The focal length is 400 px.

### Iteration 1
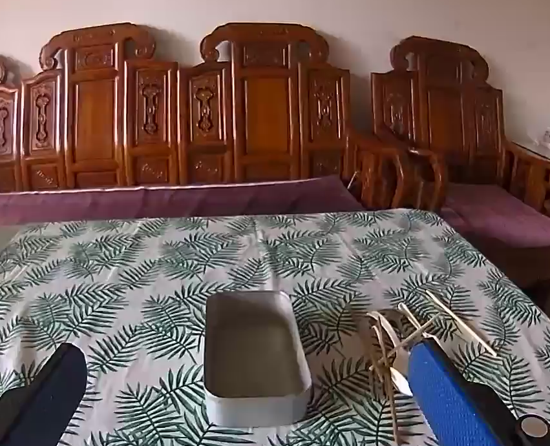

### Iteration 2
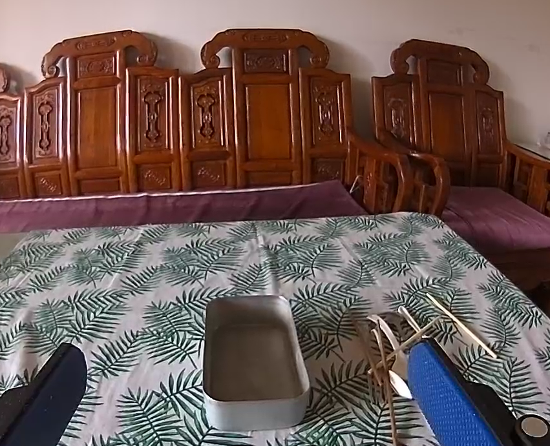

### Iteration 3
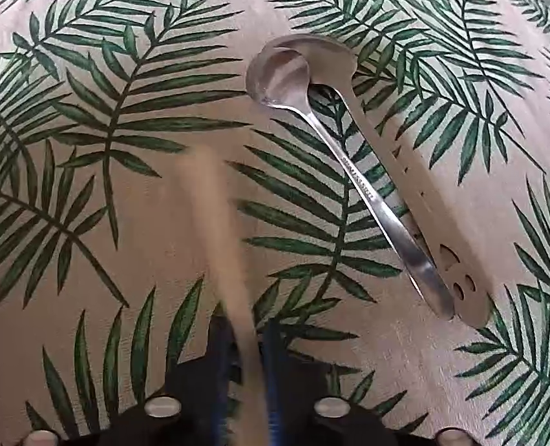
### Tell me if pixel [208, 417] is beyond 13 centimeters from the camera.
Nope.

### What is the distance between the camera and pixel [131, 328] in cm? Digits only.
12.6

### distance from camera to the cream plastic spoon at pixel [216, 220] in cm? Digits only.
14.5

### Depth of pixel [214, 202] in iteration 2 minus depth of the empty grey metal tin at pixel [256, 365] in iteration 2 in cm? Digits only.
88.8

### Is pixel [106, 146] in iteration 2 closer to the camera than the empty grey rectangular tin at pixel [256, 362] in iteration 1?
Nope.

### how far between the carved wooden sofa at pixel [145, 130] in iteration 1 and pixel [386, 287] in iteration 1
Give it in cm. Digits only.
119.2

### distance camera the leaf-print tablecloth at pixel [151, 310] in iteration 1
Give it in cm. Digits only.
61.1

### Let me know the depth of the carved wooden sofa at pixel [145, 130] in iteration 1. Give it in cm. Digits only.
151.1

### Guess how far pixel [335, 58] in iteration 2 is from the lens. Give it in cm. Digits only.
159.0

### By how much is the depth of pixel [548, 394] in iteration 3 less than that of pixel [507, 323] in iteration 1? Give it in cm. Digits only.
46.8

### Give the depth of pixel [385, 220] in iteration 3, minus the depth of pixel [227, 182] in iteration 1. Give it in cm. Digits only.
-143.9

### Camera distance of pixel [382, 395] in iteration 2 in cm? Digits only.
46.9

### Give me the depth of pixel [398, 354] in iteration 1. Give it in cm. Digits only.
52.5

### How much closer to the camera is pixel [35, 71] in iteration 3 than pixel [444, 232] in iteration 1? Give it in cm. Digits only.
76.4

